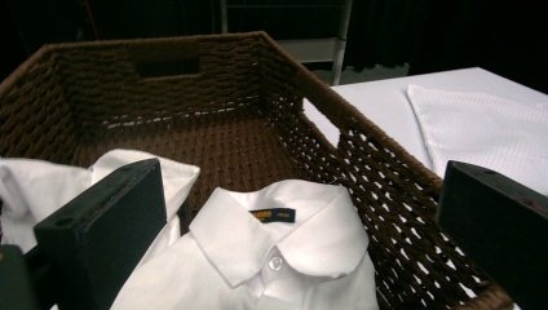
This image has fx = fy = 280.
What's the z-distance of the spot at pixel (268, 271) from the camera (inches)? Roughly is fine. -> 7 in.
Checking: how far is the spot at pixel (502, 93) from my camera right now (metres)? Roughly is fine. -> 0.54 m.
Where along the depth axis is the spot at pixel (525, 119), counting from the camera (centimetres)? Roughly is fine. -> 46 cm.
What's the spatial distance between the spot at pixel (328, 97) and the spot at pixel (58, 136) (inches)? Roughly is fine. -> 12 in.
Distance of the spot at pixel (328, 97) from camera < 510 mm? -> Yes.
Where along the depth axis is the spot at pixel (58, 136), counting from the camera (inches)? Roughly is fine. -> 12 in.
